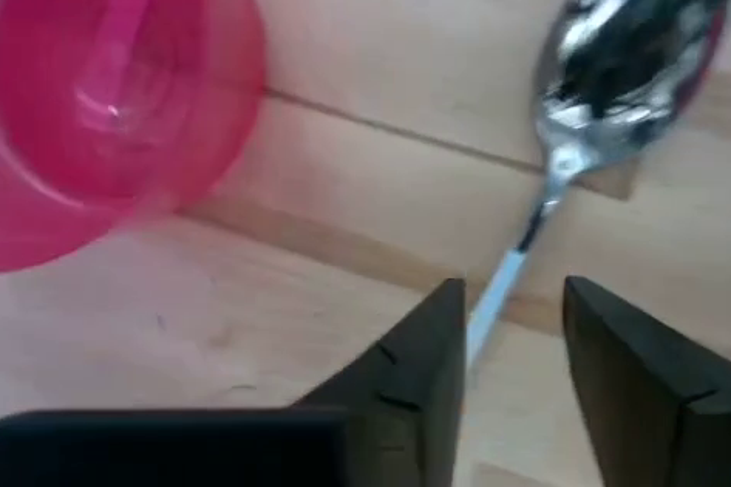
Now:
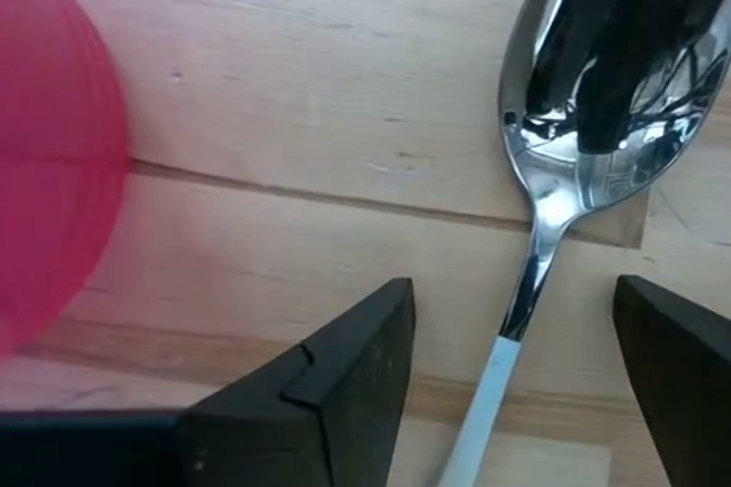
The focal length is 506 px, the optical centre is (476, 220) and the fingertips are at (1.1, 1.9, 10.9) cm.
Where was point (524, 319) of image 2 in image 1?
[533, 240]
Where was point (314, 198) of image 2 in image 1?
[392, 131]
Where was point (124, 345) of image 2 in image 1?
[249, 219]
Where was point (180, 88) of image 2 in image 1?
[305, 38]
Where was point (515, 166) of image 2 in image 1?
[539, 125]
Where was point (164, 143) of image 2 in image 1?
[289, 77]
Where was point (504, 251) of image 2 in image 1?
[524, 187]
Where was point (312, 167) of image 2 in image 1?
[394, 107]
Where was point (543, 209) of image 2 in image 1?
[556, 161]
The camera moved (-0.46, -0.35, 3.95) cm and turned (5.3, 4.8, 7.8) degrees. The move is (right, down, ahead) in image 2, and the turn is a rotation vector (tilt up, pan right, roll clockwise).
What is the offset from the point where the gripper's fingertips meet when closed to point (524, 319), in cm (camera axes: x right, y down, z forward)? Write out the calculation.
Same point in image 1: (533, 240)
Lens distortion: small
Without the rotation = (533, 240) rotated by (-5.3, -4.8, -7.8) degrees = (496, 282)
Shift in y = 282 - 319 = -37 px
Pixels from centre = 282 - 220 = 62 px
Depth = (focal length · move down - pixels from centre · move ahead) / shift = (506 · (-0.35) - 62 · 3.95) / (-37) = (-177.1 - 244.9) / (-37) = -422 / (-37) = 11.4 cm
Right of the camera = (x - centre x) · depth / focal length = (524 - 476) · 11.4 / 506 = 1.1 cm
Down from the camera = (y - centre y) · depth / focal length = (319 - 220) · 11.4 / 506 = 2.2 cm
Offset = (right, down, depth) - fingertips = (1.1, 2.2, 11.4) - (1.1, 1.9, 10.9) = (0.0, 0.3, 0.5) cm
Would the fingertips close on that exact spot? yes
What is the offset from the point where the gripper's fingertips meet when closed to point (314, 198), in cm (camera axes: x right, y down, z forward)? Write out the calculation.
Same point in image 1: (392, 131)
Lens distortion: small
Without the rotation = (392, 131) rotated by (-5.3, -4.8, -7.8) degrees = (341, 192)
Shift in x = 341 - 314 = 27 px
Pixels from centre = 341 - 476 = -135 px
Depth = (focal length · move right - pixels from centre · move ahead) / shift = (506 · (-0.46) - (-135) · 3.95) / 27 = (-232.76 - (-533.25)) / 27 = 300.49 / 27 = 11.1 cm
Right of the camera = (x - centre x) · depth / focal length = (314 - 476) · 11.1 / 506 = -3.6 cm
Down from the camera = (y - centre y) · depth / focal length = (198 - 220) · 11.1 / 506 = -0.5 cm
Offset = (right, down, depth) - fingertips = (-3.6, -0.5, 11.1) - (1.1, 1.9, 10.9) = (-4.7, -2.4, 0.2) cm
Would the fingertips close on that exact spot? no
